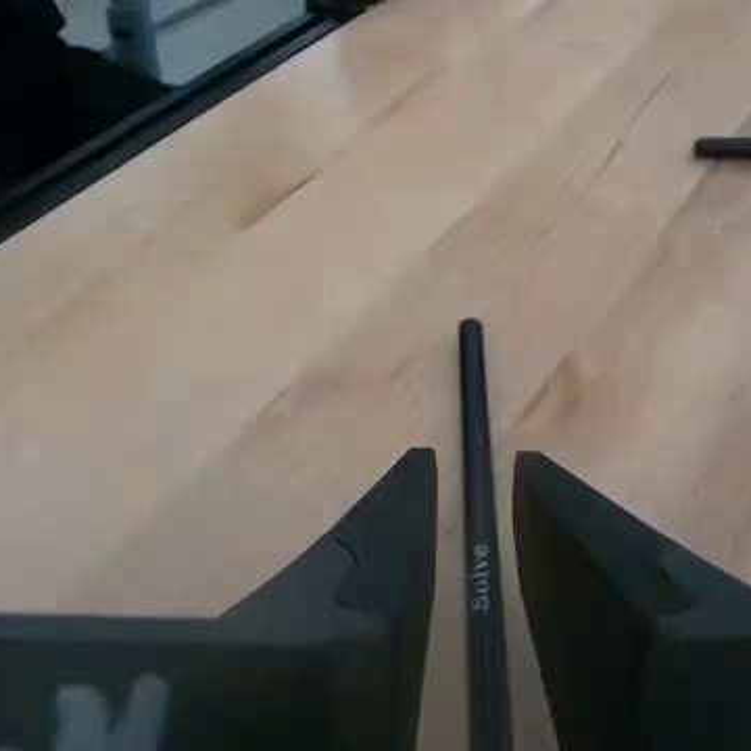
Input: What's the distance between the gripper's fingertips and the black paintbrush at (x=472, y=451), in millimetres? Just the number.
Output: 22
